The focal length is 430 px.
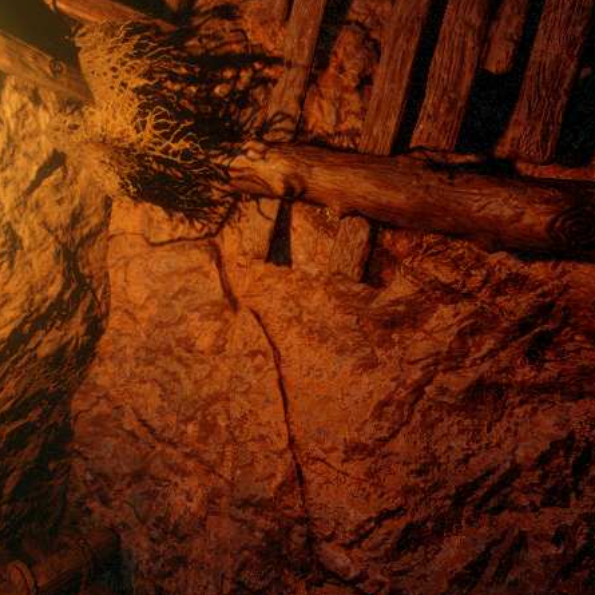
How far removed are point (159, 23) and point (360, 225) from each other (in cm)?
193

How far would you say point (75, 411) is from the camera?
3.99 meters

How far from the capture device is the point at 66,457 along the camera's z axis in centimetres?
408

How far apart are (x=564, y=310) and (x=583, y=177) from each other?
70 cm

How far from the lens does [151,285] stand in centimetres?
370

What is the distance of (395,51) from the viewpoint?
2.54 m

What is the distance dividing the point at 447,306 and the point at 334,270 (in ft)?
2.32

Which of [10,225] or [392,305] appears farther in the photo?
[10,225]

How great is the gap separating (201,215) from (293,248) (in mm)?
911

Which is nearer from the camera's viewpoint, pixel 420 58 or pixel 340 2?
pixel 420 58

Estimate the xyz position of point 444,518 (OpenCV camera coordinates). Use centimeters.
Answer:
(94, 142, 281)

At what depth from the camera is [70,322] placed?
356cm

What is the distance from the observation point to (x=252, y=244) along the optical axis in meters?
2.99

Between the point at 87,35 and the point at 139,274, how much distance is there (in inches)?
71.1

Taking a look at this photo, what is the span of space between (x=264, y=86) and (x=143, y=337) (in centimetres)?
233

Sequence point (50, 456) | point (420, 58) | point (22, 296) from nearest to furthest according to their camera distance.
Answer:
point (420, 58)
point (22, 296)
point (50, 456)

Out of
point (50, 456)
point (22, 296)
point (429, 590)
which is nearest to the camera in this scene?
point (429, 590)

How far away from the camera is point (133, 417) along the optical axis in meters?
3.89

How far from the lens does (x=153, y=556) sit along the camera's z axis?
3822 mm

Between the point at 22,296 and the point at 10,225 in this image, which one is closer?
the point at 10,225

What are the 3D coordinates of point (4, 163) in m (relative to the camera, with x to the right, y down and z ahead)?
(-2.00, -0.91, 2.84)

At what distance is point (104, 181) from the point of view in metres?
2.90

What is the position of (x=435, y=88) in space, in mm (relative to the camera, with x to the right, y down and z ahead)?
(781, -1192, 2456)
